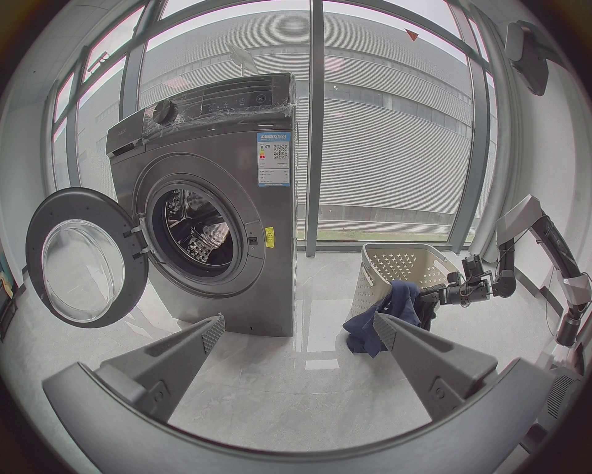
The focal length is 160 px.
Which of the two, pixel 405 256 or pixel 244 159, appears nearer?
pixel 244 159

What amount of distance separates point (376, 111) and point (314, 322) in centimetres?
133.4

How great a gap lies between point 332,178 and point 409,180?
0.635 meters

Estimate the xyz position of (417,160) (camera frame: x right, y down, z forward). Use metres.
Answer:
(0.933, -0.588, 0.976)

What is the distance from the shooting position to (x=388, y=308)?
1.370ft

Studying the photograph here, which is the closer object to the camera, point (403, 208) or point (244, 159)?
point (244, 159)

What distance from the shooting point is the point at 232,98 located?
9.51 inches

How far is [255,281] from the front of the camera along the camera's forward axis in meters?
0.454

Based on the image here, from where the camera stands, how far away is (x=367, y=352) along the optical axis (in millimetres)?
525

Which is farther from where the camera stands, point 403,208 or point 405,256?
point 403,208

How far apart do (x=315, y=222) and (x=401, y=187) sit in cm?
75.5

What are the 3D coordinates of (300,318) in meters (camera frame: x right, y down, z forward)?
(0.021, 0.388, 0.705)

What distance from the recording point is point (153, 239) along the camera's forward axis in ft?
1.361

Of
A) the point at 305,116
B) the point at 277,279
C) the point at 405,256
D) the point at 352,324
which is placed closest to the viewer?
the point at 277,279

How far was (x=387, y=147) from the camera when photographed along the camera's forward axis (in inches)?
37.57

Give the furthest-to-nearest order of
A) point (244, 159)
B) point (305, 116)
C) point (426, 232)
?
1. point (426, 232)
2. point (305, 116)
3. point (244, 159)

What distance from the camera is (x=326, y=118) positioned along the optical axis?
88.6cm

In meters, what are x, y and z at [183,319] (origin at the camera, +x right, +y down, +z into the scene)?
(-0.524, 0.388, 0.602)

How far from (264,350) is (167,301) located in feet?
1.522

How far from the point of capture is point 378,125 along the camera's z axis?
0.886 meters

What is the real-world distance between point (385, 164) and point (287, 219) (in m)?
1.049

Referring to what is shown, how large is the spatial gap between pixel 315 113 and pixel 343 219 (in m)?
0.763

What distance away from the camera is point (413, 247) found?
2.060ft
